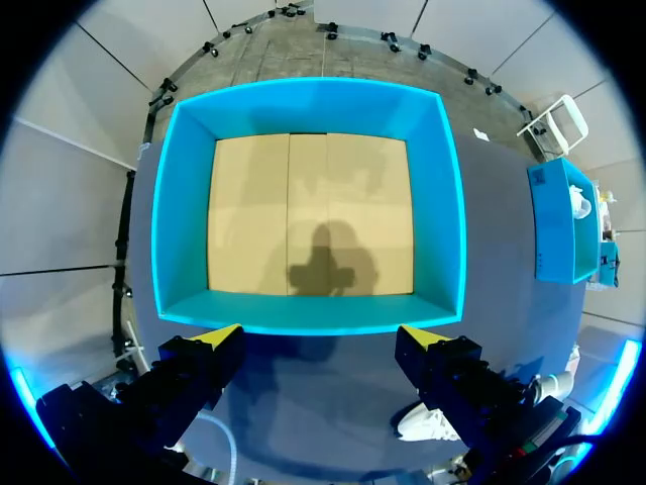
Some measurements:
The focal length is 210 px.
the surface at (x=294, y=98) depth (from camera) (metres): 0.241
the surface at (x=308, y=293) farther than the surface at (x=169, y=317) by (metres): 0.138
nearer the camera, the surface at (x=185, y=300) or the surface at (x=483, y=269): surface at (x=185, y=300)
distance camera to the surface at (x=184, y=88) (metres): 1.071
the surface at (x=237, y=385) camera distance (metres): 0.342
